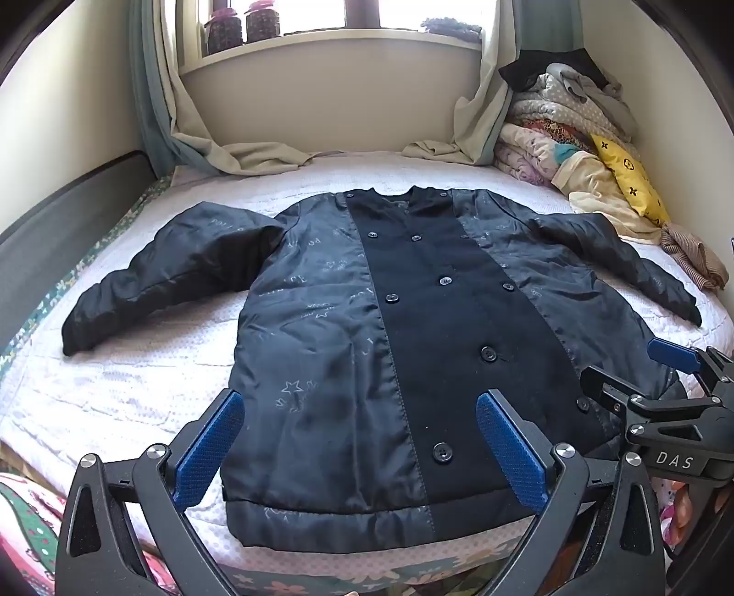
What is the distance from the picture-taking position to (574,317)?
0.809 feet

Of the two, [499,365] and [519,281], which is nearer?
[499,365]

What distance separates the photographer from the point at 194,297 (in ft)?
1.023

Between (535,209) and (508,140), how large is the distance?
16.66 inches

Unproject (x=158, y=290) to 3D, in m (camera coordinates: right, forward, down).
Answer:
(-0.238, 0.274, -0.025)

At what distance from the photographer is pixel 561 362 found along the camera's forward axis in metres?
0.211

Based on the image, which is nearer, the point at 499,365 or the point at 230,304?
the point at 499,365

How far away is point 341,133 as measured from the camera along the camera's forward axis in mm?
941

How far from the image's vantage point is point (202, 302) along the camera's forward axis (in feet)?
1.112

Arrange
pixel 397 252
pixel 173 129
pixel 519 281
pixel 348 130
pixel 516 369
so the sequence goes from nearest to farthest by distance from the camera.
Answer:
pixel 516 369
pixel 519 281
pixel 397 252
pixel 173 129
pixel 348 130

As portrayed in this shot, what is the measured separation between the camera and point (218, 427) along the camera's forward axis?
0.087m

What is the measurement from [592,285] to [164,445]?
16.84 inches

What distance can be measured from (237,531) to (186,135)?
108.0 cm

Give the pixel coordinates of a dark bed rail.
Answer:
[69,206]

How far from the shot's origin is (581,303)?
261 millimetres

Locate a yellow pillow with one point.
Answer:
[629,179]

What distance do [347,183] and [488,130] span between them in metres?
0.578

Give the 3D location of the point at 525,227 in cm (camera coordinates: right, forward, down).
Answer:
(27.3, 39.4, -13.9)

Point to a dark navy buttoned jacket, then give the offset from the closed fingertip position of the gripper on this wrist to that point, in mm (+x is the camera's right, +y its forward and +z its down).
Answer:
(390, 330), offset (29, 127, -18)

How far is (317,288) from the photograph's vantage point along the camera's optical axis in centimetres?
30.7
